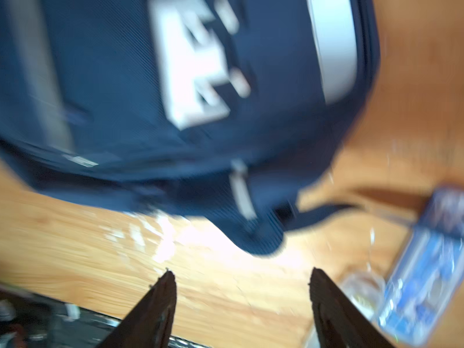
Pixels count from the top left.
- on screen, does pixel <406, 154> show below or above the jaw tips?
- Above.
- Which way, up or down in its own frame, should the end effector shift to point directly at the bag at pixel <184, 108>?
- Up.
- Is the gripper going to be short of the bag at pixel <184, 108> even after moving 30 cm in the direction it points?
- No.
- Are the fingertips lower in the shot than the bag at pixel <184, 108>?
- Yes.
